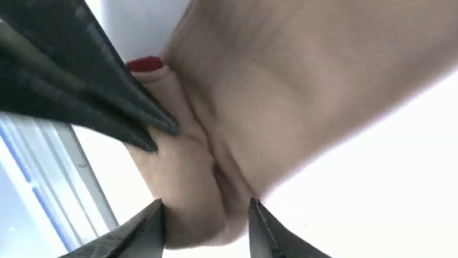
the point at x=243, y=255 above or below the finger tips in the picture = below
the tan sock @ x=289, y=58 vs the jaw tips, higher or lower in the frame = higher
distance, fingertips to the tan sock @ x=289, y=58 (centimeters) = 7.2
